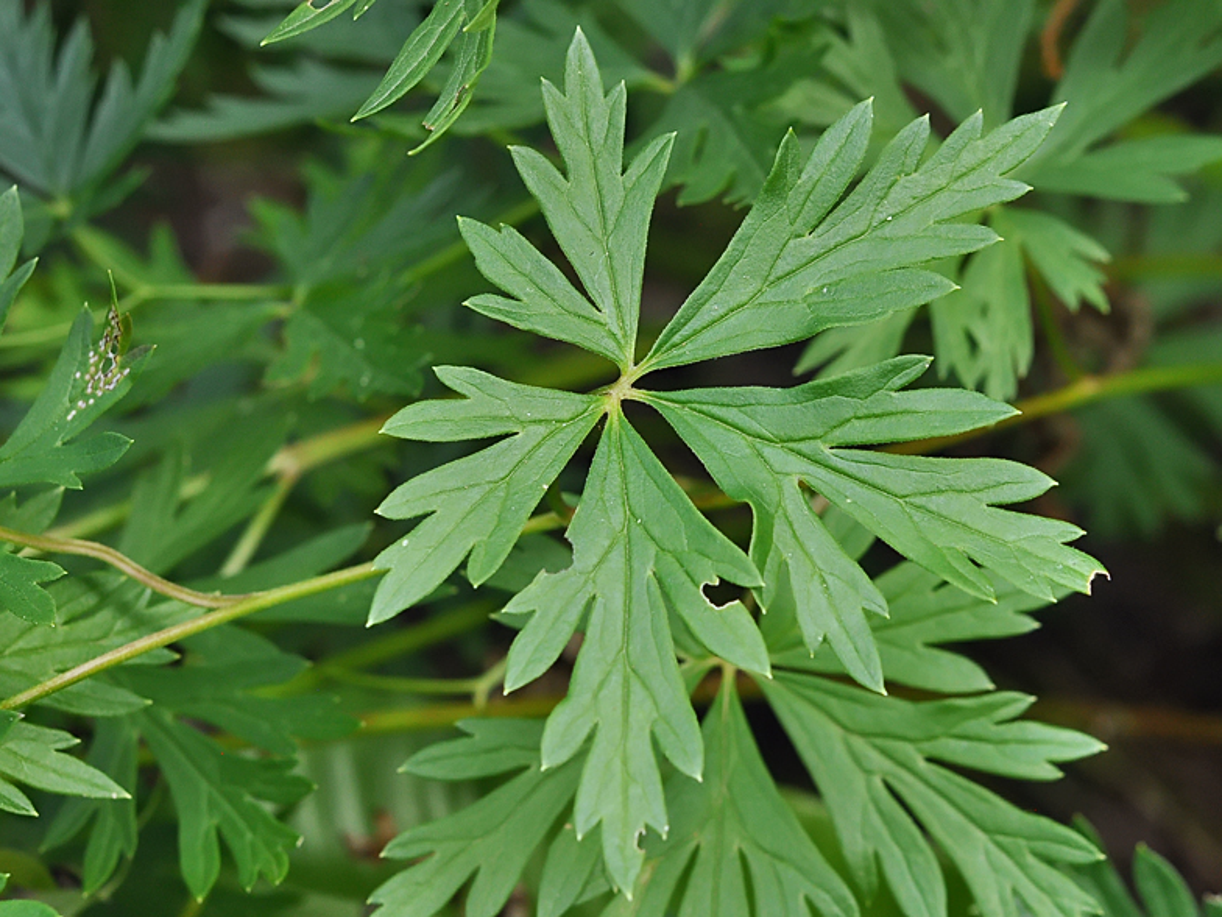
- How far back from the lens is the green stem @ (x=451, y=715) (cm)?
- roughly 25.1 centimeters
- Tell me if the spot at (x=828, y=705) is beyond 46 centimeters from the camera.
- nope
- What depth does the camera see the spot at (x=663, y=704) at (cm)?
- roughly 17.6 centimeters
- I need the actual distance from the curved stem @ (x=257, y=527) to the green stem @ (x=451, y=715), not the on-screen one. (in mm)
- roughly 43 millimeters
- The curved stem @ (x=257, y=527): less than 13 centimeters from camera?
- nope
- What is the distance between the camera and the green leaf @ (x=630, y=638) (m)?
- roughly 0.178 meters
